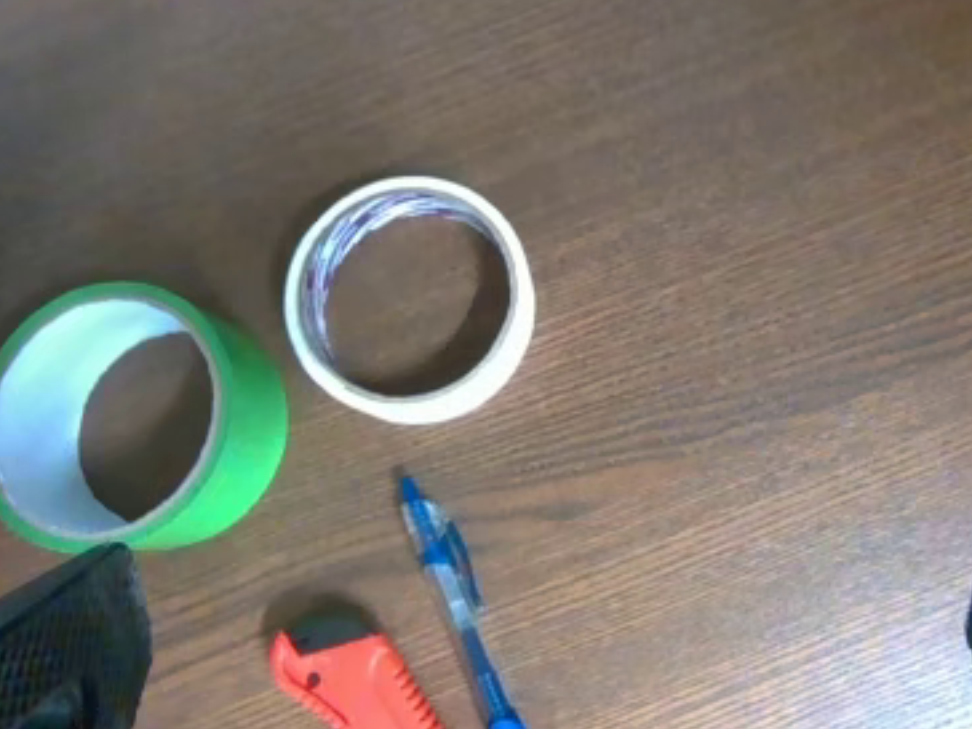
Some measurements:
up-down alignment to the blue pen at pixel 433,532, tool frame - down 14.1 cm
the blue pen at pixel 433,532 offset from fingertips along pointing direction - 17.0 cm
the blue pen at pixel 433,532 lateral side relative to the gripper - left
